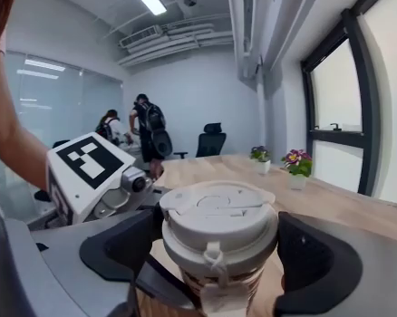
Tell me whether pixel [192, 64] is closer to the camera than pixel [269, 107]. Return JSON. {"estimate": false}
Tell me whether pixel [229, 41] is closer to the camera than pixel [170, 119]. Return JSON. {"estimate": true}
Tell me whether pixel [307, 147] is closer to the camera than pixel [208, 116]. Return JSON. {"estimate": true}
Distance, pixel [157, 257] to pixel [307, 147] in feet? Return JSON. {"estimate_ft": 5.9}
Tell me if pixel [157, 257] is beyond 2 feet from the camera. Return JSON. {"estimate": false}
